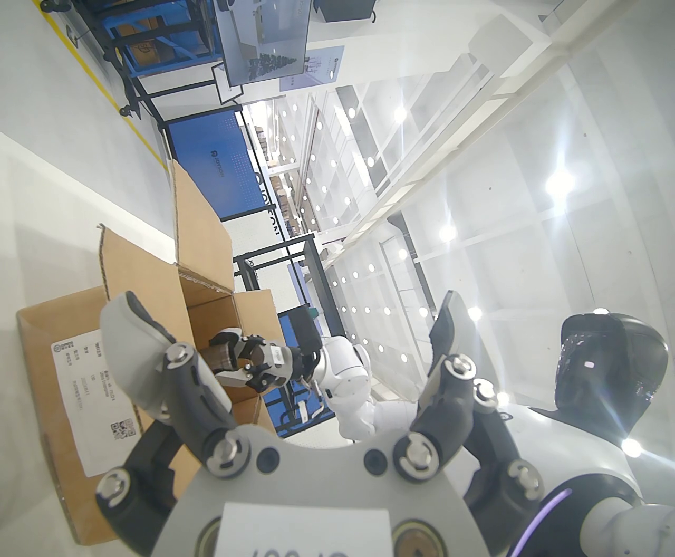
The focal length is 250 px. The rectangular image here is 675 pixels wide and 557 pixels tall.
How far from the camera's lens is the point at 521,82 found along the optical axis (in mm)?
3630

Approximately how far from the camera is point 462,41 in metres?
3.26

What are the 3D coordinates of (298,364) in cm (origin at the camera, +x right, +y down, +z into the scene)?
(-3.9, 13.2, 41.1)

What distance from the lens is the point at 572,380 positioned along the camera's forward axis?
1.589 feet

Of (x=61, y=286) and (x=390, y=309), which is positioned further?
(x=390, y=309)

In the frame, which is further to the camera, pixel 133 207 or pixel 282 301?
pixel 282 301

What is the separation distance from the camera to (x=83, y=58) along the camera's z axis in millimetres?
1636

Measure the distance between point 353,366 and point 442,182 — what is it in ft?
19.28

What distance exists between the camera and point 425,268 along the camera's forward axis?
6.05 meters

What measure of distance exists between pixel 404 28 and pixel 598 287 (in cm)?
478.5

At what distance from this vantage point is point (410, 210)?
6.05 m

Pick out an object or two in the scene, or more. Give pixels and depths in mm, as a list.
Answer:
- cardboard box [202, 249]: 327 mm
- blue panel [210, 137]: 3197 mm
- white label [90, 402]: 202 mm
- white sticker [305, 530]: 48 mm

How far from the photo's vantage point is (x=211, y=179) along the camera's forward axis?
3.18 m

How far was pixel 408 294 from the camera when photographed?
650.9cm

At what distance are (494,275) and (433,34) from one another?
4.05 m

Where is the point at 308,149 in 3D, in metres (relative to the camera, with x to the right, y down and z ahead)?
(-0.346, -3.239, 6.043)

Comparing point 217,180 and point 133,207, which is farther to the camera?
point 217,180

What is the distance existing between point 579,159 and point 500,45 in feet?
7.02
